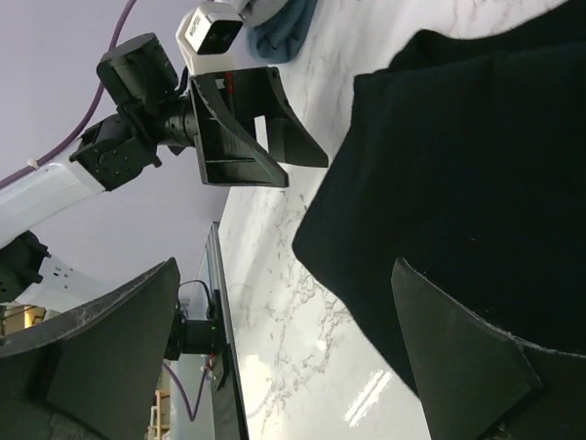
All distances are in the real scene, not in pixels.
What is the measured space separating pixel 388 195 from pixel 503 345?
20.7 centimetres

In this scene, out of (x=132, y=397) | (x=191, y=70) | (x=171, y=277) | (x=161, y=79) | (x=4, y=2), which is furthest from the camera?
(x=4, y=2)

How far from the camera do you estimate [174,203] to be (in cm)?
89.9

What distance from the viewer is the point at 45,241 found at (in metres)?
0.868

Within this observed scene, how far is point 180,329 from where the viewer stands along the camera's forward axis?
68.3 cm

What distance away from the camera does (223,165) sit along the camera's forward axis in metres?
0.358

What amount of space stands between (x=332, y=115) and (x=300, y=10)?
0.197 meters

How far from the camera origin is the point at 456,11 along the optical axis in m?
0.267

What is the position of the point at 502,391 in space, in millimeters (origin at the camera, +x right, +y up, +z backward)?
(40, -33, -73)

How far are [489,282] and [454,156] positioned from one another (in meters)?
0.076

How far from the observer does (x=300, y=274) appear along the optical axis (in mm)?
442

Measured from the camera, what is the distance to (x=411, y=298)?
12.6 centimetres

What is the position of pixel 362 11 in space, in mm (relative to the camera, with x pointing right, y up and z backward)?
(73, 219, -396)

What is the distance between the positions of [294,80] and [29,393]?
0.545 metres

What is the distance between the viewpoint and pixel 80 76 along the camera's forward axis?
692 millimetres

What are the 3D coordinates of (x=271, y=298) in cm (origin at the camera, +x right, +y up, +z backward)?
(-2.9, -10.5, -51.7)

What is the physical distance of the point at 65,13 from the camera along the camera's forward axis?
63.0cm

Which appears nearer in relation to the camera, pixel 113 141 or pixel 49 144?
pixel 113 141

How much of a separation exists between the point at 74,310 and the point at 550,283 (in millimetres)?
191

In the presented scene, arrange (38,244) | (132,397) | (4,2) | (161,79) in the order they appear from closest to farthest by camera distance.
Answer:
(132,397), (161,79), (38,244), (4,2)

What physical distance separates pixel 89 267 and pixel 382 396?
0.871 m

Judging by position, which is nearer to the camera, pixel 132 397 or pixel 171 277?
pixel 132 397

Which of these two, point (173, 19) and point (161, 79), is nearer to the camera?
point (161, 79)
